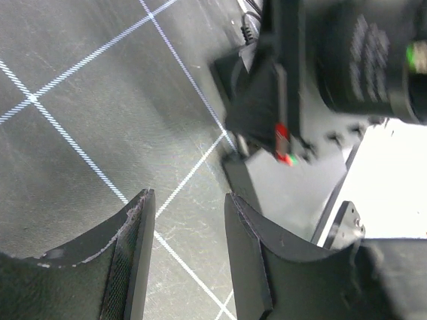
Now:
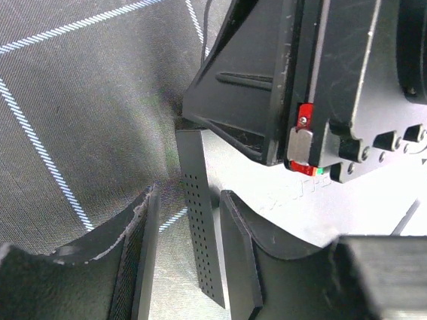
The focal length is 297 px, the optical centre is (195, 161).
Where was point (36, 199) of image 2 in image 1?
[87, 190]
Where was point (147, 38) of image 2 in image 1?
[134, 58]
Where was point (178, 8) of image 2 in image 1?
[150, 30]
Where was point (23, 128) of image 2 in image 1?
[68, 143]
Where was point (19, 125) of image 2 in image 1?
[65, 141]
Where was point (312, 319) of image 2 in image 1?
on the gripper
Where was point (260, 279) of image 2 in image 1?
on the gripper
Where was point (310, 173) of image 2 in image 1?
moved
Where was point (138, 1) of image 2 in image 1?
[121, 32]
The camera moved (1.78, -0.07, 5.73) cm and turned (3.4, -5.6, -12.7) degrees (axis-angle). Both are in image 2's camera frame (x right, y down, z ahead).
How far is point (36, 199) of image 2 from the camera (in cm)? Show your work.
In image 1: (87, 190)
Lens distortion: small
With the camera's turn undone = (87, 190) rotated by (-3.4, 5.6, 12.7) degrees = (113, 186)
Shift in x = 113 - 36 = 77 px
Pixels from centre = 113 - 195 = -82 px
Depth = (focal length · move right - pixels from centre · move ahead) / shift = (297 · 1.78 - (-82) · 5.73) / 77 = (528.66 - (-469.86)) / 77 = 998.52 / 77 = 13.0 cm
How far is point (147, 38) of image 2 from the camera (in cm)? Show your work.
In image 1: (134, 58)
Lens distortion: small
With the camera's turn undone = (134, 58) rotated by (-3.4, 5.6, 12.7) degrees = (186, 71)
Shift in x = 186 - 147 = 39 px
Pixels from centre = 186 - 195 = -9 px
Depth = (focal length · move right - pixels from centre · move ahead) / shift = (297 · 1.78 - (-9) · 5.73) / 39 = (528.66 - (-51.57)) / 39 = 580.23 / 39 = 14.9 cm
